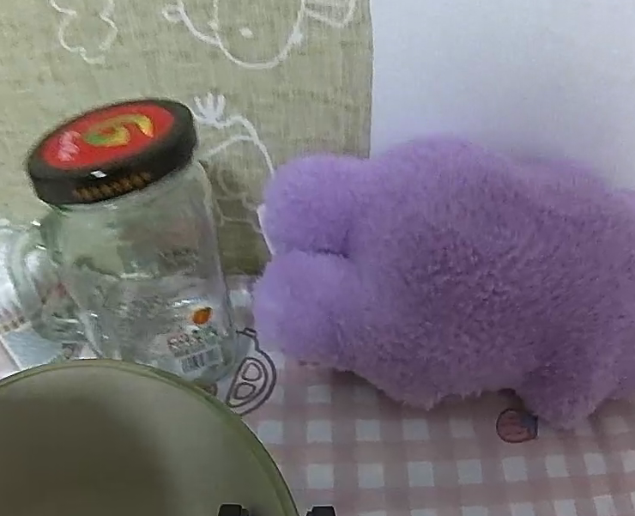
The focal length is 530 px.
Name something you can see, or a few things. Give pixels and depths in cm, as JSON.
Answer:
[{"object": "purple plush toy", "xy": [473, 282], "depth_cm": 22.6}]

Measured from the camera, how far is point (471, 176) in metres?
0.24

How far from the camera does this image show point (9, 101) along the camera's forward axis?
0.889 feet

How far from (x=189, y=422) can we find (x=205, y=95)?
201mm

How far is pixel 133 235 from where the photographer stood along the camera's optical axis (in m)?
0.20

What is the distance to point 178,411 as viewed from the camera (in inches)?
4.99

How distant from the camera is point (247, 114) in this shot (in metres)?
0.28

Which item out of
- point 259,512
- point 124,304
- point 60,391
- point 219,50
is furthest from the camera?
point 219,50

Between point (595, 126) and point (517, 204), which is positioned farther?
point (595, 126)

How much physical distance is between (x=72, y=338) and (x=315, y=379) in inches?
5.43

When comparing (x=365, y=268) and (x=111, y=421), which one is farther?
(x=365, y=268)

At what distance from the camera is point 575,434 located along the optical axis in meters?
0.25

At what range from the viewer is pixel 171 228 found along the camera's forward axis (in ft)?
0.68

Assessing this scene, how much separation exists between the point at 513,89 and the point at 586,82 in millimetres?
43

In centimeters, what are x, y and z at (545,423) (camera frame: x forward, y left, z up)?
(25.3, -12.3, -8.1)

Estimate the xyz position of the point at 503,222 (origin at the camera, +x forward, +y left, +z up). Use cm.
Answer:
(22.7, -8.2, 1.9)

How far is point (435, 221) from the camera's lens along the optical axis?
0.23 metres

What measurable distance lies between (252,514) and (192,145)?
0.14 meters
